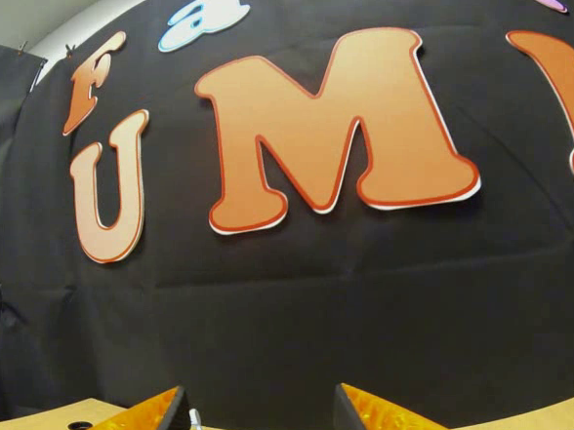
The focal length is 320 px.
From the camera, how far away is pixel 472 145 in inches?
12.64

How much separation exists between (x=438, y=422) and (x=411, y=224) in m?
0.324

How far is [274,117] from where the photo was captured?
416mm

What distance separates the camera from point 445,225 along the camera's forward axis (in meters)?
0.333

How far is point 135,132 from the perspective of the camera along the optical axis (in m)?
0.526

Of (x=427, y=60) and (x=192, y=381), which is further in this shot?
(x=192, y=381)

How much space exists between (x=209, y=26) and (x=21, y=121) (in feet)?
2.388

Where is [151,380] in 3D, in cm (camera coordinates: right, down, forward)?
(-24.9, 34.5, 46.5)

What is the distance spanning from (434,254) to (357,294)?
4.32 inches

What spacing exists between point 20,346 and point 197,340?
0.579m

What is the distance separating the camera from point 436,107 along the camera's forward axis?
0.337 metres

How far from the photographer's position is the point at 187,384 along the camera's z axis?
0.442m

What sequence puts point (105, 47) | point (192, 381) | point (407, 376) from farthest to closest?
1. point (105, 47)
2. point (192, 381)
3. point (407, 376)

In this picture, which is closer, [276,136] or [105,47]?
[276,136]

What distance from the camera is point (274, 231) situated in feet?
1.337

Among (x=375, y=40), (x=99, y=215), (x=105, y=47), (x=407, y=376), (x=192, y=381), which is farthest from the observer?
(x=105, y=47)

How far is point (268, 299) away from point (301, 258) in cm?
7.9

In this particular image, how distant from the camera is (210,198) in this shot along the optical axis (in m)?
0.448

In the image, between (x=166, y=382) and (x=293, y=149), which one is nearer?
(x=293, y=149)

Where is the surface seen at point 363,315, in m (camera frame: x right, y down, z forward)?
(0.098, 0.138, 0.362)

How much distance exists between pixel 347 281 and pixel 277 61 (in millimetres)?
374

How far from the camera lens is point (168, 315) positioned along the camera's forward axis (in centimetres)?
46.4

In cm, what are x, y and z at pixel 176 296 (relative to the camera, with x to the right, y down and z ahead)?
(-17.6, 14.6, 46.0)
